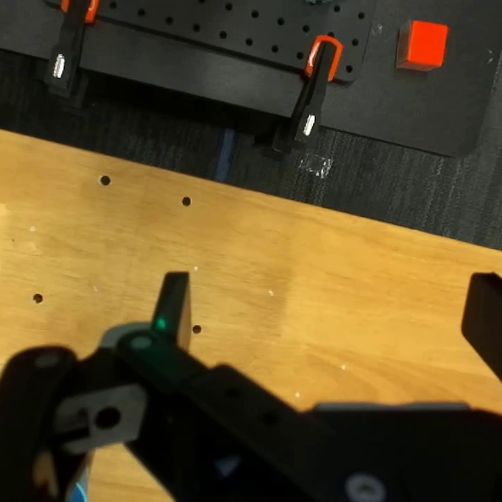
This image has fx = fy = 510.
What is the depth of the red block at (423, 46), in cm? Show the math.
Real span ≈ 4.7 cm
Opposite edges: (398, 43), (446, 50)
Apparent span = √((446 - 398)² + (50 - 43)²) = 49 px
Distance = focal length × real span / apparent span = 510 × 4.7 / 49 = 48.9 cm
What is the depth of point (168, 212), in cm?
51.4
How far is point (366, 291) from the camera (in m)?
0.552
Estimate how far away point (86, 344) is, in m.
0.517
